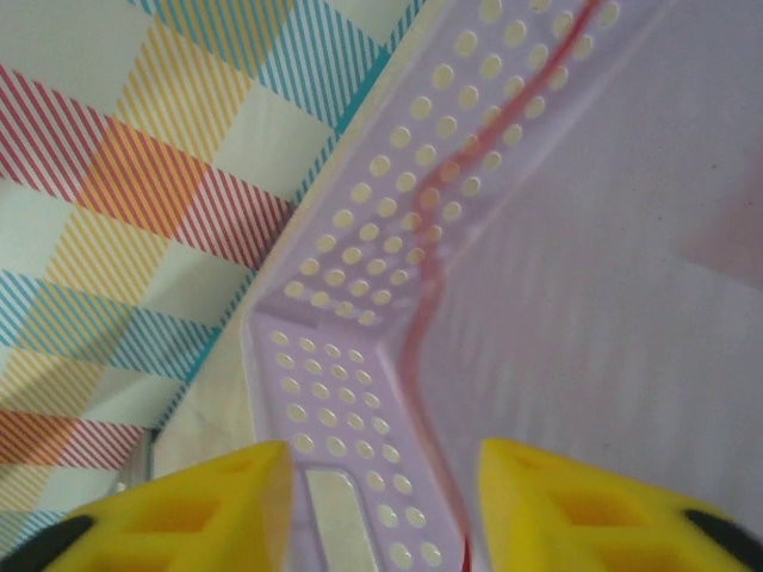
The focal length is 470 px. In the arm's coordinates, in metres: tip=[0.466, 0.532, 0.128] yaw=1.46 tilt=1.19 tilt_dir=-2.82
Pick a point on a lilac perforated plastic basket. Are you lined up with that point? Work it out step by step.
Lilac perforated plastic basket: at (591, 336)
Spot straight below the gripper: (610, 504)
Offset right in the image ≈ 0.009 m (measured parallel to the ground, though from here the point appears left of the landing spot)
Offset up in the image ≈ 0.057 m
Image right, in the arm's axes = (cos(yaw), sin(yaw)) = (cos(1.46), sin(1.46)) = (0.111, 0.994)
Image up, in the arm's axes = (-sin(yaw), cos(yaw)) = (-0.994, 0.111)
Move = offset right × image right + offset up × image up = 0.009 × (0.111, 0.994) + 0.057 × (-0.994, 0.111) = (-0.056, 0.015) m
New position = tip + move = (0.466, 0.532) + (-0.056, 0.015) = (0.410, 0.547) m
Distance to move = √((-0.056)² + 0.015²) = 0.058 m
Lined up (within 0.02 m)? 0.058 ≥ 0.02, so no
